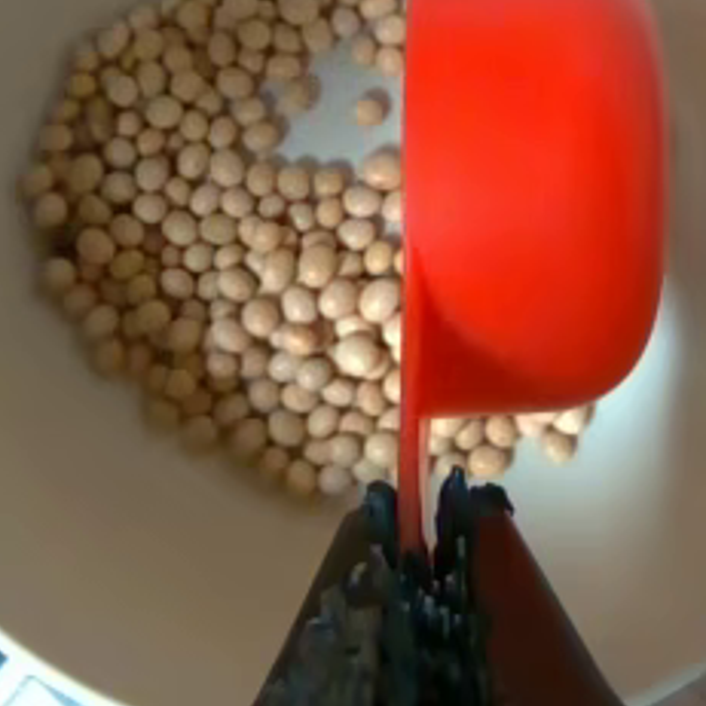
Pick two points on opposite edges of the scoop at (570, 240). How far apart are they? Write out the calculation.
Actual size ≈ 2.7 cm
Edge pixels: (406, 239), (662, 242)
Apparent size = √((662 - 406)² + (242 - 239)²) = 256 px
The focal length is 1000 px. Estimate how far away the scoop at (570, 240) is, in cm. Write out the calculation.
Depth = focal length · actual size / apparent size = 1000 · 2.7 / 256 = 10.5 cm
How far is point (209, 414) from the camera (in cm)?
19.1
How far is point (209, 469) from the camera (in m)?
0.190
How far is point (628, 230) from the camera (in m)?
0.099
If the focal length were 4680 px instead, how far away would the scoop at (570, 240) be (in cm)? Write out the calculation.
Depth = focal length · actual size / apparent size = 4680 · 2.7 / 256 = 49.4 cm
